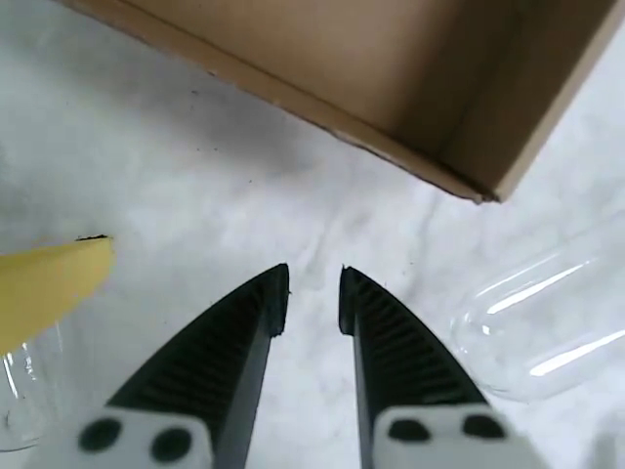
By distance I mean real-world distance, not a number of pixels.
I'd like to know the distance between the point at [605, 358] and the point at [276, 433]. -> around 13.8 centimeters
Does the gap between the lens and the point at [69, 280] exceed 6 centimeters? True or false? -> true
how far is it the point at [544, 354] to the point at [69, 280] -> around 17.4 centimeters
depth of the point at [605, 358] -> around 17.3 centimeters
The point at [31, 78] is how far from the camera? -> around 15.4 centimeters
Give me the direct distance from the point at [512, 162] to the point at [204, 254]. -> around 11.6 centimeters
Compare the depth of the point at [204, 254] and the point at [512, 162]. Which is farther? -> the point at [204, 254]
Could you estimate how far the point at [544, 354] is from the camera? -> around 17.4 centimeters
